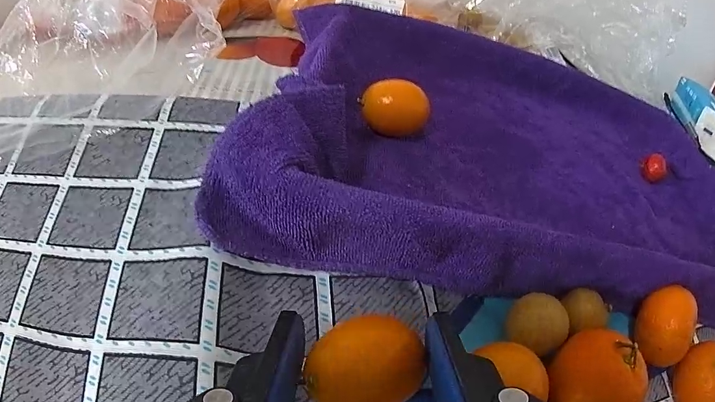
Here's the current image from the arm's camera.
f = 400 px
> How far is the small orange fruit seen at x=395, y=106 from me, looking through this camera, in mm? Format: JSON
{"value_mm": 200}
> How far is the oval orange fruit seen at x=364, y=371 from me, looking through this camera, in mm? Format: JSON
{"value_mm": 99}
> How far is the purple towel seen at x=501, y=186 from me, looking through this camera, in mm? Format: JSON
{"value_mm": 208}
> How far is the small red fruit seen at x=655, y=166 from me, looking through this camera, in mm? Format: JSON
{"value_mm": 246}
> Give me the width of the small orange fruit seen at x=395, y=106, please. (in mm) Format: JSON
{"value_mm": 36}
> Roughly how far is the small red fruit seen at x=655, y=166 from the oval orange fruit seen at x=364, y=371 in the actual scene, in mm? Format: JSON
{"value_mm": 280}
